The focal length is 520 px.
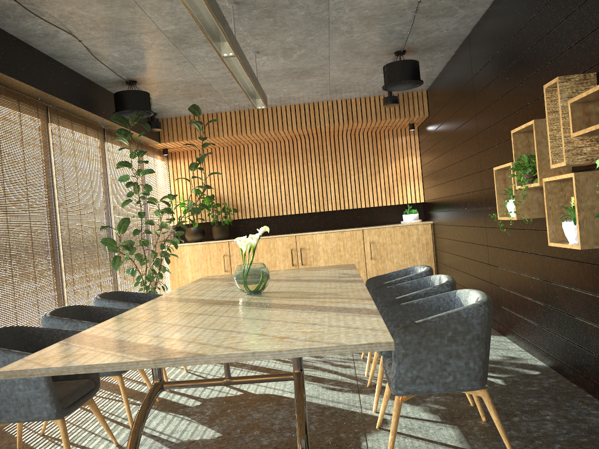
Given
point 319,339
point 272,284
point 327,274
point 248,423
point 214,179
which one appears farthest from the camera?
point 214,179

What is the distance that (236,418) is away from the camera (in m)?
4.03

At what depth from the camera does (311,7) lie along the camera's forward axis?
4922 millimetres

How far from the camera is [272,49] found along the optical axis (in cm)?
601

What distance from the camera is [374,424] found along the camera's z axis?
12.1ft

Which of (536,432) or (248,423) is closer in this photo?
(536,432)

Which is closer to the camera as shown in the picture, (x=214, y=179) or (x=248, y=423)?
(x=248, y=423)

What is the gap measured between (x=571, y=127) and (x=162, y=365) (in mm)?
2798

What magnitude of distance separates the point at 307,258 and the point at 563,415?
6157 millimetres

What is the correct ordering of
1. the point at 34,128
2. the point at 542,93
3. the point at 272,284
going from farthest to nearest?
the point at 34,128
the point at 272,284
the point at 542,93

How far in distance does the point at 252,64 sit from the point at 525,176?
375 centimetres

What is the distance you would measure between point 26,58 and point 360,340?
15.1ft

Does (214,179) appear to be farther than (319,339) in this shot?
Yes

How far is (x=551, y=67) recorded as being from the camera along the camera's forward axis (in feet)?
13.2

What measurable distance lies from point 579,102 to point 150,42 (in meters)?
4.14

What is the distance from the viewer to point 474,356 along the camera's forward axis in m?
2.97

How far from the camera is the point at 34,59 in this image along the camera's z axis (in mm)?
5260

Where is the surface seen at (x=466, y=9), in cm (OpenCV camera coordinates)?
(171, -221, 531)

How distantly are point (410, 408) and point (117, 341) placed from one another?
7.42ft

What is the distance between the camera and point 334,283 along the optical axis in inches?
175

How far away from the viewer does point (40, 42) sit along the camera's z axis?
5.16 meters

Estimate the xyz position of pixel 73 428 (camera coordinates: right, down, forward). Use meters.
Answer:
(-1.80, 1.63, 4.14)

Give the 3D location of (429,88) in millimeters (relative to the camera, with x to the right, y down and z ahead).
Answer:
(2136, -2242, 8551)
